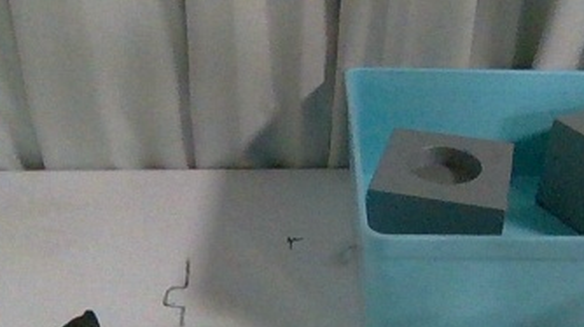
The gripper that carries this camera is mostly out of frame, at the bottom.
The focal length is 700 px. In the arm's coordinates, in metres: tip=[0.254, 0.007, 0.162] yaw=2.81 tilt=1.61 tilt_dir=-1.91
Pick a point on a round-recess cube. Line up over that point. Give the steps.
Round-recess cube: at (443, 184)
Going straight down, the gripper lands: below the picture
Gap right in the picture ≈ 0.087 m
Gap up in the picture ≈ 0.320 m
Picture right, in the arm's axes = (cos(yaw), sin(yaw)) = (cos(2.81), sin(2.81)) = (-0.946, 0.326)
Picture up, in the arm's axes = (-sin(yaw), cos(yaw)) = (-0.326, -0.946)
Move = gap right · picture right + gap up · picture up = 0.087 · (-0.946, 0.326) + 0.320 · (-0.326, -0.946) = (-0.187, -0.274) m
Goal = tip + move = (0.254, 0.007) + (-0.187, -0.274) = (0.067, -0.267) m
Distance to move = √((-0.187)² + (-0.274)²) = 0.332 m
Lined up already (within 0.02 m)? 0.332 ≥ 0.02, so no
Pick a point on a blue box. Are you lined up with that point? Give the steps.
Blue box: at (520, 296)
Going straight down, the gripper lands: below the picture
Gap right in the picture ≈ 0.122 m
Gap up in the picture ≈ 0.244 m
Picture right, in the arm's axes = (cos(yaw), sin(yaw)) = (cos(2.81), sin(2.81)) = (-0.946, 0.326)
Picture up, in the arm's axes = (-sin(yaw), cos(yaw)) = (-0.326, -0.946)
Move = gap right · picture right + gap up · picture up = 0.122 · (-0.946, 0.326) + 0.244 · (-0.326, -0.946) = (-0.195, -0.191) m
Goal = tip + move = (0.254, 0.007) + (-0.195, -0.191) = (0.059, -0.184) m
Distance to move = √((-0.195)² + (-0.191)²) = 0.273 m
Lined up (within 0.02 m)? 0.273 ≥ 0.02, so no
